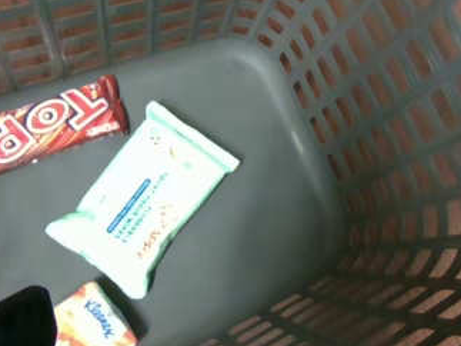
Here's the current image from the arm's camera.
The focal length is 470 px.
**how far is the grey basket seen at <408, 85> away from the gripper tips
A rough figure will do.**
9 in.

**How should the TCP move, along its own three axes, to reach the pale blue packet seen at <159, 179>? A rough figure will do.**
Left: 3 in, down: 4 in and forward: 9 in.

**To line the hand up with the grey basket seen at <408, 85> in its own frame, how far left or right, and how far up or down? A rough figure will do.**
Right: 4 in and down: 1 in.

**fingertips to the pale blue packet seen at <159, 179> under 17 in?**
Yes.

